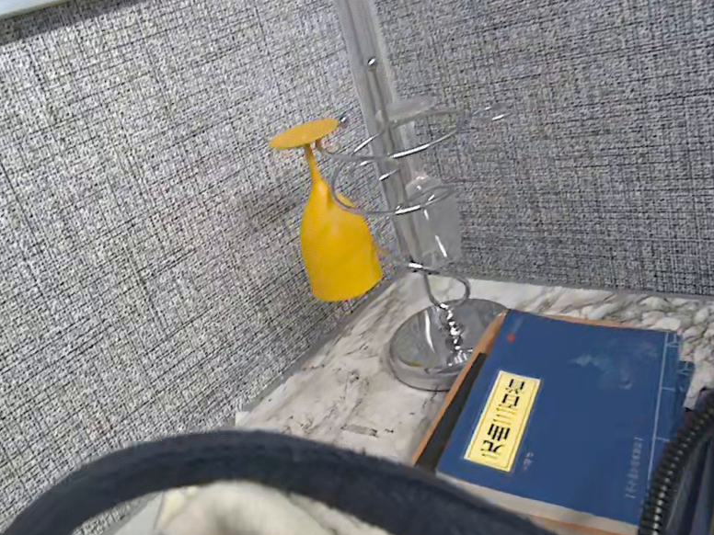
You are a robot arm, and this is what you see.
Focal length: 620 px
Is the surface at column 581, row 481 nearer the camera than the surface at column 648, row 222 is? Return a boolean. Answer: True
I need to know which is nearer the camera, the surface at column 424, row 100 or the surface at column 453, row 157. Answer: The surface at column 424, row 100
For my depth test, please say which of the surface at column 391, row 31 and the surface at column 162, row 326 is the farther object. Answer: The surface at column 391, row 31
